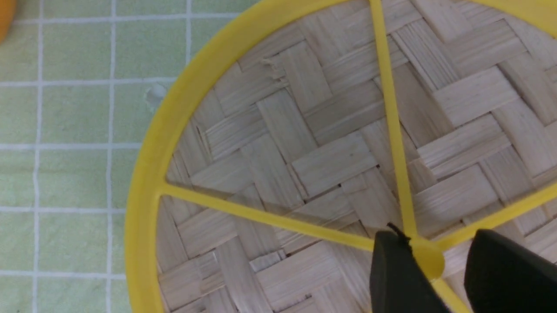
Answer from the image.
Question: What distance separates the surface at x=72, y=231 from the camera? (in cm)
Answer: 24.9 centimeters

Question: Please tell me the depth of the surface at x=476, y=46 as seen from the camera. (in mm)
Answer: 152 millimeters

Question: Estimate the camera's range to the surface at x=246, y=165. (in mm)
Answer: 157 millimeters

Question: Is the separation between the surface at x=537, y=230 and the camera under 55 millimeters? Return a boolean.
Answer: False

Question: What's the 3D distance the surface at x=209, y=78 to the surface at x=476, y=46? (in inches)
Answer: 4.2 inches

